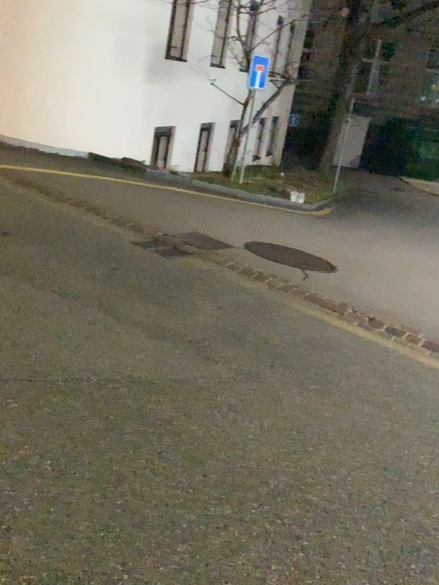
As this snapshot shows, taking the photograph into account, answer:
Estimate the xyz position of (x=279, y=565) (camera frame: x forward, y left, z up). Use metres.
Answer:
(2.40, -0.22, -0.98)

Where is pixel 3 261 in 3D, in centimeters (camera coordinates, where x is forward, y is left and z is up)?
(468, 154, 22)

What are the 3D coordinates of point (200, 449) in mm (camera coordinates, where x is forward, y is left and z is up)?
(2996, 88, -703)

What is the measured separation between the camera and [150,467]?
279 centimetres

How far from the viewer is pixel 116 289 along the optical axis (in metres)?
4.69

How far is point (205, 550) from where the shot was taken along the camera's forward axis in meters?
2.39

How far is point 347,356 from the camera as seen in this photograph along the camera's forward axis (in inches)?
177

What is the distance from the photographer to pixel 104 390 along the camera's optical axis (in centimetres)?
332

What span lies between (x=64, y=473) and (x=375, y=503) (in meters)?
1.32

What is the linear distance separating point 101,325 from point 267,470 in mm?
1553

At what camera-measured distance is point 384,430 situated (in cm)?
354

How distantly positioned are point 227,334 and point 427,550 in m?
2.00

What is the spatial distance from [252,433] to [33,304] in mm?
1700

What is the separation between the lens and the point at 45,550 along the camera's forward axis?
2230 mm

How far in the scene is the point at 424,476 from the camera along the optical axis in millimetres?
3170

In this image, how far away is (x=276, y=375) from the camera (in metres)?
3.92
